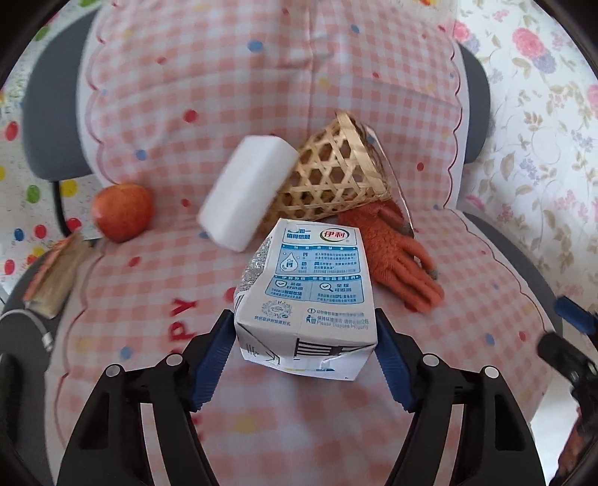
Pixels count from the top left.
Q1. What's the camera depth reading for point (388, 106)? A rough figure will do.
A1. around 0.24 m

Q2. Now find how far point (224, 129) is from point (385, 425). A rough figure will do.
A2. around 0.29 m

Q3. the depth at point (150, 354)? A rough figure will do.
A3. around 0.13 m

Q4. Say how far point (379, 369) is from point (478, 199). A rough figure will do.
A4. around 0.65 m

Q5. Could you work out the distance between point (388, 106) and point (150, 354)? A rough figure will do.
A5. around 0.37 m

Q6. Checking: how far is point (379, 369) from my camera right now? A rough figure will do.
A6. around 0.14 m

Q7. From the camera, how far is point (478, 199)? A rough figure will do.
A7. around 0.52 m

